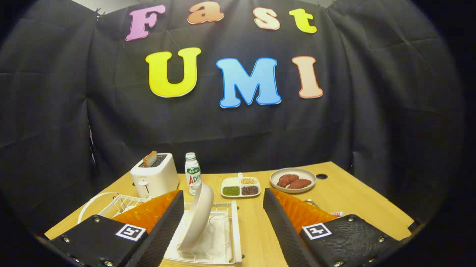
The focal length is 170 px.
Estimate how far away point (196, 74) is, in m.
0.83
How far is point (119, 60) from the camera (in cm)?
77.0
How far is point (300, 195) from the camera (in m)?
0.48
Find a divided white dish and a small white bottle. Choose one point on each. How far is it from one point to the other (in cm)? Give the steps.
Divided white dish: pixel (241, 187), depth ~ 57.0 cm
Small white bottle: pixel (192, 172), depth ~ 54.4 cm
Gap in the image plane ~ 18.7 cm
Depth gap = 57.0 - 54.4 = 2.6 cm
Straight-line distance = sqrt(gap in the image plane**2 + depth gap**2) = sqrt(18.7**2 + 2.6**2) = 18.9 cm
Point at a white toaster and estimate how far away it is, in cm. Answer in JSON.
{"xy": [154, 175], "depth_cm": 47.0}
